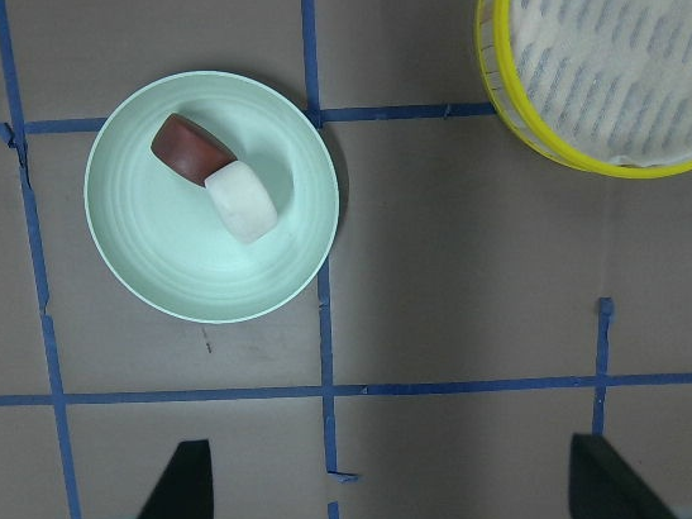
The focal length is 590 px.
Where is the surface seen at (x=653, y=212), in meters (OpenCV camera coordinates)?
(0.254, -0.039, 0.486)

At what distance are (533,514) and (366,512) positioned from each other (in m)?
0.16

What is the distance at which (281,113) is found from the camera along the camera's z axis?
45.0 centimetres

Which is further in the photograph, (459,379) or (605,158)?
(459,379)

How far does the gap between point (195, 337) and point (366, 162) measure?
0.21m

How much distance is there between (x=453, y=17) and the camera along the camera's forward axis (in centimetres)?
44.9

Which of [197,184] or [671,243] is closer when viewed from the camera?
[197,184]

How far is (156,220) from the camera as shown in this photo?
480 millimetres

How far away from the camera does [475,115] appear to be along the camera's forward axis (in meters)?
0.47

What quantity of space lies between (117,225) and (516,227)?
0.33 meters

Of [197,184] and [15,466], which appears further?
[15,466]

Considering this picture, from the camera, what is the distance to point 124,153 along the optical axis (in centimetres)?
46.0

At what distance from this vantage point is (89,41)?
0.45 meters

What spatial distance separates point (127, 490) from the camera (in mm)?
549

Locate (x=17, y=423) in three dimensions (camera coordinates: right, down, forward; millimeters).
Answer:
(-298, 148, 531)

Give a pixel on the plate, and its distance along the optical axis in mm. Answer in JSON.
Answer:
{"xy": [162, 271], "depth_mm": 484}

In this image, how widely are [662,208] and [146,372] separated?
46.2cm

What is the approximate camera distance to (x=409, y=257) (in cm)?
49.5
